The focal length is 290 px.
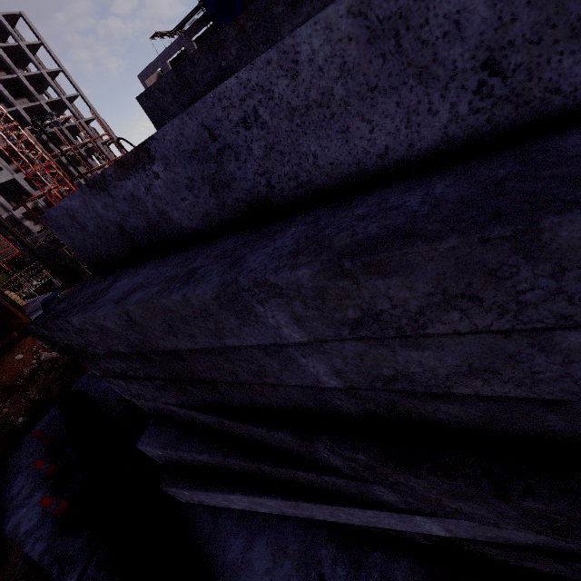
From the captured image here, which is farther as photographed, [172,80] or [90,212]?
[172,80]

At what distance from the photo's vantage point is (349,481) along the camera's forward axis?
1.48 meters

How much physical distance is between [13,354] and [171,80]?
12.3 metres

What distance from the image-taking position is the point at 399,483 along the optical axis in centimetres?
127

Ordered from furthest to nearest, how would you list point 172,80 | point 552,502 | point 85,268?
point 85,268 > point 172,80 > point 552,502

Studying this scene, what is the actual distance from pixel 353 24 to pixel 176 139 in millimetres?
795

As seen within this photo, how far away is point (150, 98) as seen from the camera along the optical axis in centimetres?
285

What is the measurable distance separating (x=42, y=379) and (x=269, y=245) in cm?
929

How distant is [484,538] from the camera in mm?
1497

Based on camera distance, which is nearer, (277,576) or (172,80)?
(277,576)

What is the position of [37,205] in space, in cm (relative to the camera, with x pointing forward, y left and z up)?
(4556, 3965, 1331)

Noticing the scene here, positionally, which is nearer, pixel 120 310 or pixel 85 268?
pixel 120 310

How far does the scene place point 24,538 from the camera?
12.3ft

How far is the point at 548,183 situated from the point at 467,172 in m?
0.23

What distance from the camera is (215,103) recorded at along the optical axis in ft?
3.51

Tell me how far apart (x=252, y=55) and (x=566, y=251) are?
2.82 metres

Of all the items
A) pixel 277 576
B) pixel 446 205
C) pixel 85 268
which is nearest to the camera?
pixel 446 205

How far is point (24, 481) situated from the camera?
15.4ft

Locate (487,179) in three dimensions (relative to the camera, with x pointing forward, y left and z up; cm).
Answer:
(73, -50, 28)

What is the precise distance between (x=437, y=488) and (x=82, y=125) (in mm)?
71365

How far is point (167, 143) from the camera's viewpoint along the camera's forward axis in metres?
1.26

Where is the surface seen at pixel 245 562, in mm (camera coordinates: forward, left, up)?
(2449, 379, -2292)

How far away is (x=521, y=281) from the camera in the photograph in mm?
626
